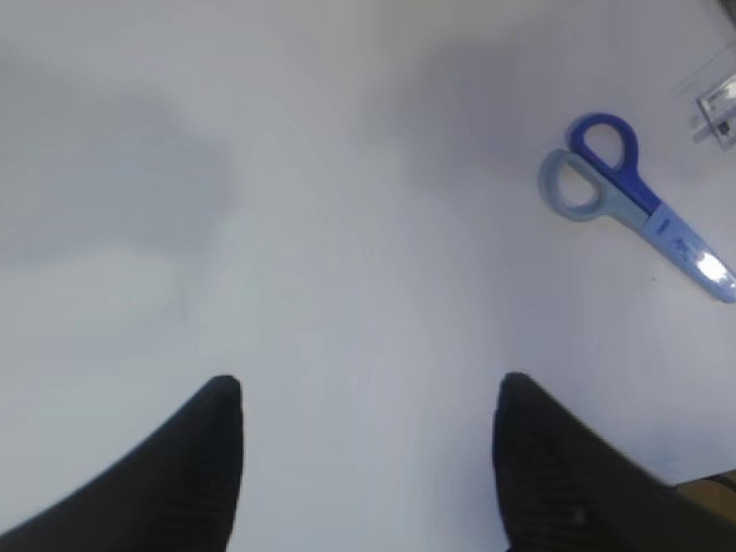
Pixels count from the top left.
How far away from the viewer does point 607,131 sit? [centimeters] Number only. 28.7
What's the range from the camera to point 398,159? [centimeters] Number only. 26.7
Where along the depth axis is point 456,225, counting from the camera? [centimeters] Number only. 27.7
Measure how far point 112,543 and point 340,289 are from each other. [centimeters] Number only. 20.3
